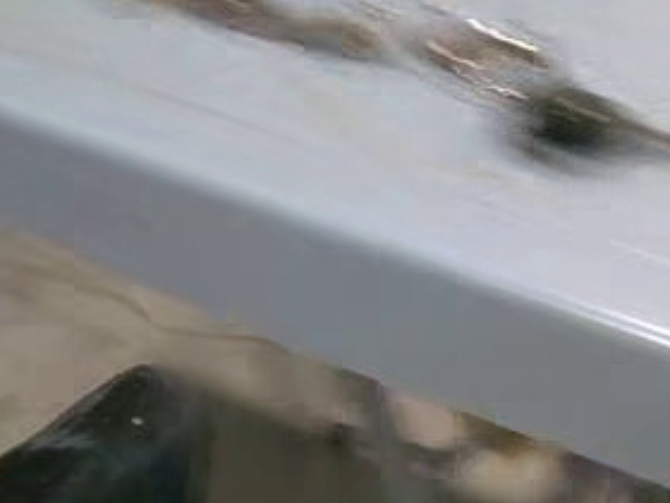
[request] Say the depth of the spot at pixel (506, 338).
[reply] 9.5 in
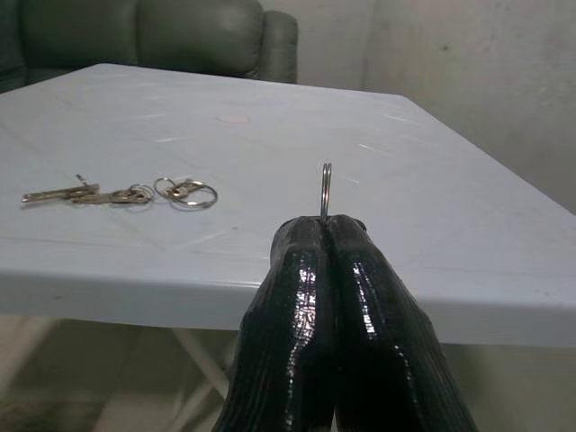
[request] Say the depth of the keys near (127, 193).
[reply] 12.4 in
